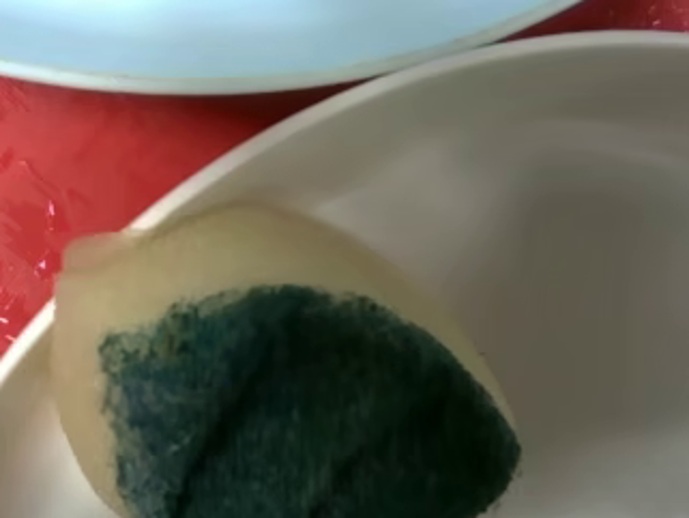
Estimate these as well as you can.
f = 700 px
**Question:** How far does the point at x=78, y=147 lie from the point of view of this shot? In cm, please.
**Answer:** about 8.6 cm

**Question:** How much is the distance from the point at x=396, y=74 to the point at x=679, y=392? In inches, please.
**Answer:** about 2.7 in

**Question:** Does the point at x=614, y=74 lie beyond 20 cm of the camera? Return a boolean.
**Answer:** false

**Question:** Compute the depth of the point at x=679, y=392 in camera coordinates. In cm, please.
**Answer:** about 11.5 cm

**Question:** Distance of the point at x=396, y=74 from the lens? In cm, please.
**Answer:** about 8.9 cm

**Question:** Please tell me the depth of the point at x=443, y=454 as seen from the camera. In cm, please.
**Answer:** about 7.8 cm

